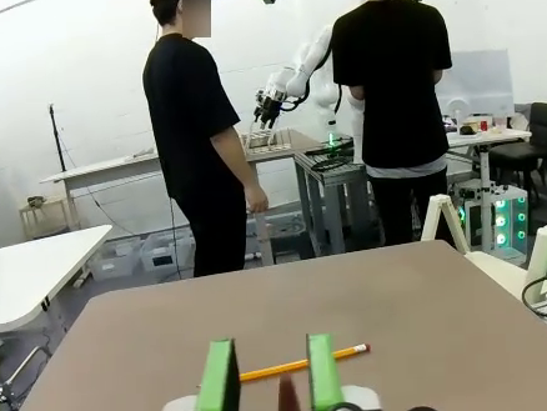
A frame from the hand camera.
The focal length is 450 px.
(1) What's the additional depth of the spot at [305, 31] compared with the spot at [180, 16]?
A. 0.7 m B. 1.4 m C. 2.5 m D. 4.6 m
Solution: C
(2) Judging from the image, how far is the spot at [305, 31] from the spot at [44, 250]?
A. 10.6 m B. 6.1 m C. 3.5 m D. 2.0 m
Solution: C
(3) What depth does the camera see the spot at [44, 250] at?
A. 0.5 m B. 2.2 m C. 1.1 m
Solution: C
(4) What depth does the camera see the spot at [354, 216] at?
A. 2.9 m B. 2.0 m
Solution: A
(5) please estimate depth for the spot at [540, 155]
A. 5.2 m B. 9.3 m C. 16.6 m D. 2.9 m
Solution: D
